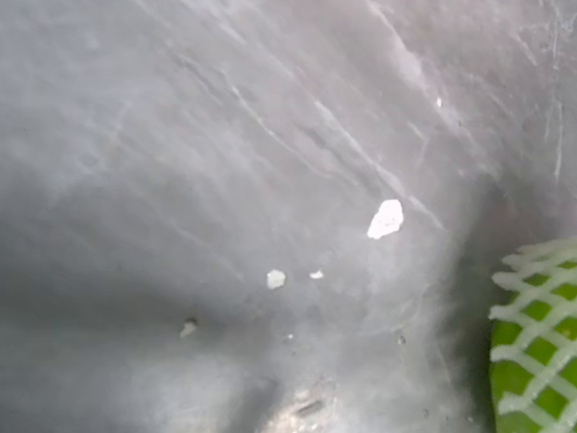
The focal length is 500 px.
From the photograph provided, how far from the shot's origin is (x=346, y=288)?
12.5cm

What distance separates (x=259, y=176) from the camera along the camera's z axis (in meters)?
0.113

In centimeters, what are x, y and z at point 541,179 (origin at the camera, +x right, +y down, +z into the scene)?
(9.1, -1.3, 16.8)

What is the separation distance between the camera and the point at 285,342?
116mm

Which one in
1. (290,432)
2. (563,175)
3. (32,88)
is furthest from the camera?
(563,175)

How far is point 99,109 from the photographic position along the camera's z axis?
9.7 centimetres

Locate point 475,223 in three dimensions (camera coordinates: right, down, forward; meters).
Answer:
(0.059, 0.002, 0.150)

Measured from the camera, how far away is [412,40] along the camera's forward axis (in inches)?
5.38

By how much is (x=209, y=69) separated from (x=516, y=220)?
4.37 inches

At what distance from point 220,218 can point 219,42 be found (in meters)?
0.035

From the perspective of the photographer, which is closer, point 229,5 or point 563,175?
point 229,5

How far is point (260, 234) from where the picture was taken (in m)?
0.113

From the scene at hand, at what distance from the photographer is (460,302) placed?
14.6 cm

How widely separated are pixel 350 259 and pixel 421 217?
27 millimetres

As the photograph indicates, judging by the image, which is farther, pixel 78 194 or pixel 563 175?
pixel 563 175

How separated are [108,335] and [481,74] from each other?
0.408 feet

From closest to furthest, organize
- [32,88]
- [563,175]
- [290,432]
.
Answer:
[32,88]
[290,432]
[563,175]

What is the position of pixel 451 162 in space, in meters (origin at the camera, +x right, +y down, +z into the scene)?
(0.049, -0.015, 0.144)

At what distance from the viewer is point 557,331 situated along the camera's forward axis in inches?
4.92

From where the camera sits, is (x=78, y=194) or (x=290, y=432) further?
(x=290, y=432)

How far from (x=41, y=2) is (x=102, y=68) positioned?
1.3 cm

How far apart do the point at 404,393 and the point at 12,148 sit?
104 millimetres

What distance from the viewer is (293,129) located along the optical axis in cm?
11.7
